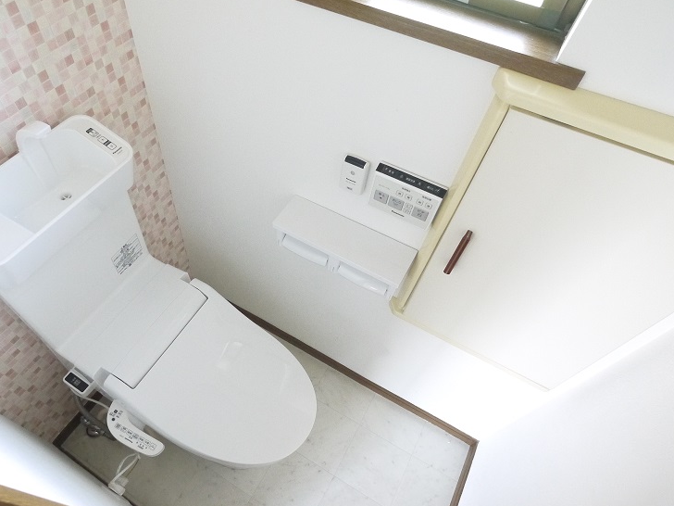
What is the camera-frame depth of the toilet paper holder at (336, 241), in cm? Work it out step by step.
Edge pixels: (276, 217), (405, 276)
Physical size across the view ≈ 33.8 cm
Size in pixels = √((405 - 276)² + (276 - 217)²) = 142 px
Focal length ≈ 420 px
Distance from the camera = focal length × physical size / size in pixels = 420 × 33.8 / 142 = 100.0 cm
